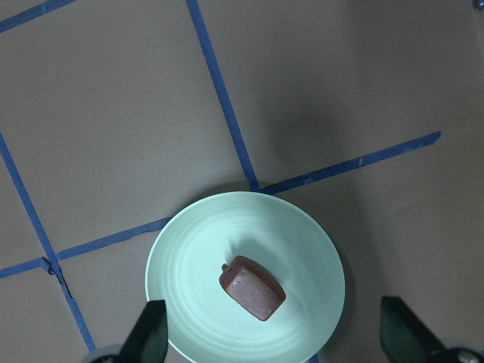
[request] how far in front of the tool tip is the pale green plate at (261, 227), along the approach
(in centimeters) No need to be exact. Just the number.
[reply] 20
